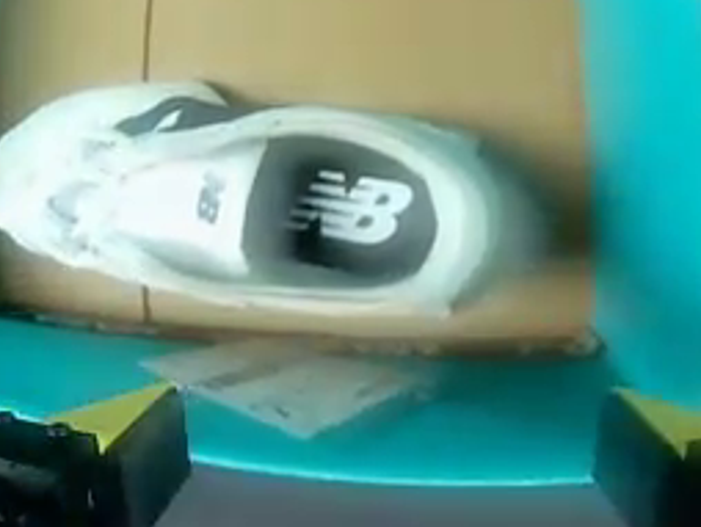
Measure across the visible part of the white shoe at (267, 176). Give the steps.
True span ≈ 8.1 cm
Edges: (246, 304), (279, 108)
Span in the image = √((279 - 246)² + (304 - 108)²) = 199 px
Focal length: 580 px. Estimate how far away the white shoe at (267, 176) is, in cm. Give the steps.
Depth = focal length × true span / span in the image = 580 × 8.1 / 199 = 23.6 cm
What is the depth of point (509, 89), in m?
0.298
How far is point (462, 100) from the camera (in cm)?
30.0
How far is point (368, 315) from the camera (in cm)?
30.6
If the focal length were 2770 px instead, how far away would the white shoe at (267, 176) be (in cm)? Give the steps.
Depth = focal length × true span / span in the image = 2770 × 8.1 / 199 = 112.7 cm
